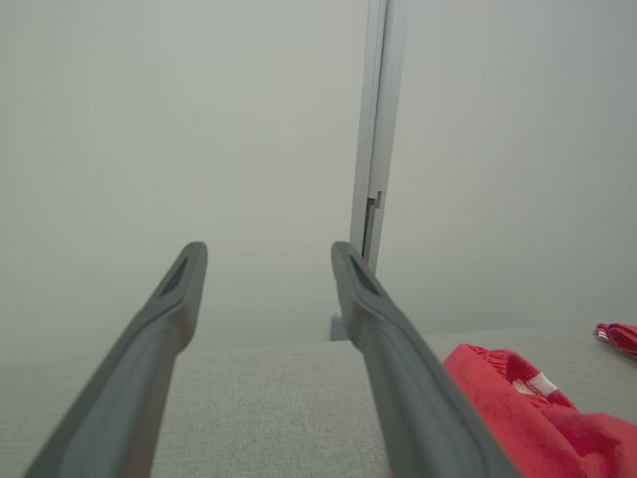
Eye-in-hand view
The scene depth at the garment seen at <525, 419> is 8.4 in.
The distance from the camera to pixel <563, 427> comes out to 8.2 in.
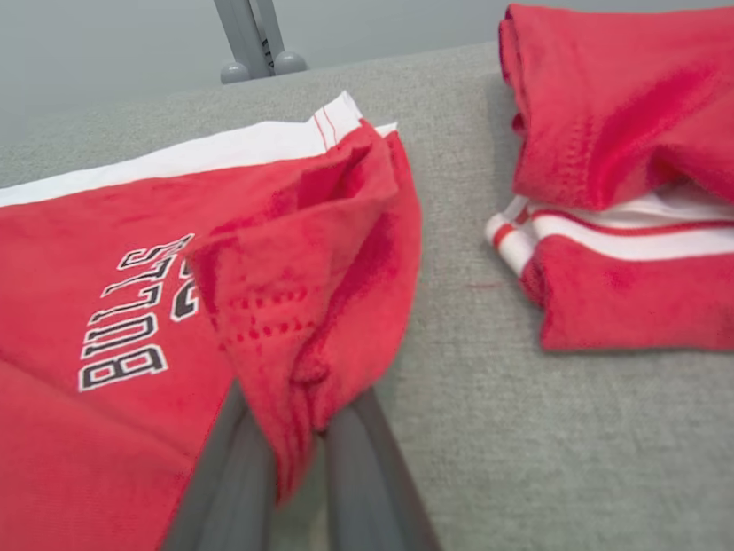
The scene depth at pixel <464, 478> is 4.2 in.
The distance from the camera to pixel <561, 422> comes out to 4.5 in.
